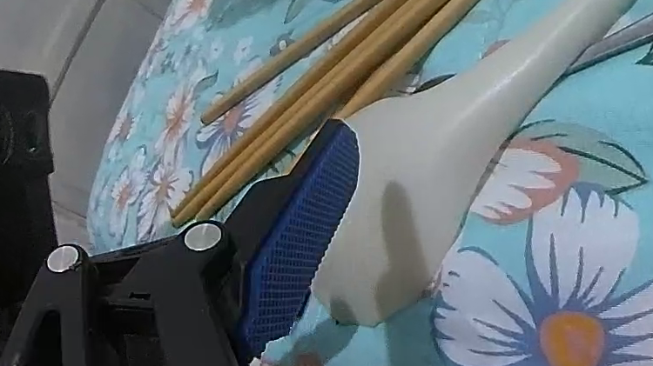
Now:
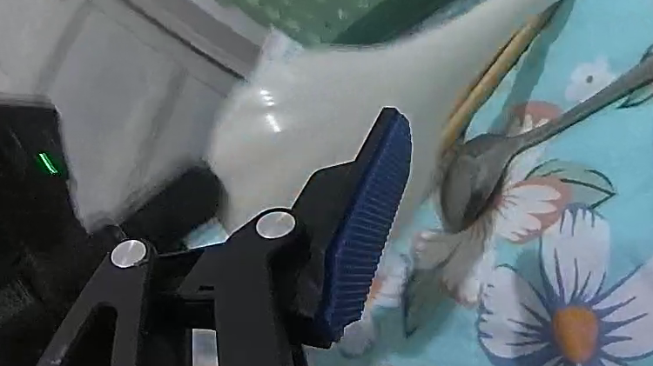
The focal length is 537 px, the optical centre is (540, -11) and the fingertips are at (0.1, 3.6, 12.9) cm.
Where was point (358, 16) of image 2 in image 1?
out of view
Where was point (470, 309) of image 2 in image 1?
[422, 299]
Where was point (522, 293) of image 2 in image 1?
[498, 287]
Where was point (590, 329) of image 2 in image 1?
[593, 342]
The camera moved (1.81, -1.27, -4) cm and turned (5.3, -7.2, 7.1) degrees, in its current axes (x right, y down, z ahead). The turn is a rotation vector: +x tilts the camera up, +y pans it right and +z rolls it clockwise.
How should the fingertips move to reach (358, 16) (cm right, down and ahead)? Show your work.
In image 1: out of view, so can't triangulate
Estimated depth ≈ 32.1 cm
Right of the camera ≈ -11.4 cm
Down from the camera ≈ 1.7 cm
From the fingertips = (right, down, depth) − fingertips = (-11.4, 1.7, 32.1) − (0.1, 3.6, 12.9) = (-11.5, -1.9, 19.2) cm
Is that point where the fingertips would close? no
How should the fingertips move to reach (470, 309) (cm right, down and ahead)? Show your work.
In image 1: (422, 299)
Lens distortion: too large to triangulate
Estimated depth ≈ 15.4 cm
Right of the camera ≈ -2.3 cm
Down from the camera ≈ 10.6 cm
From the fingertips = (right, down, depth) − fingertips = (-2.3, 10.6, 15.4) − (0.1, 3.6, 12.9) = (-2.4, 7.0, 2.5) cm
Is that point where the fingertips would close? no
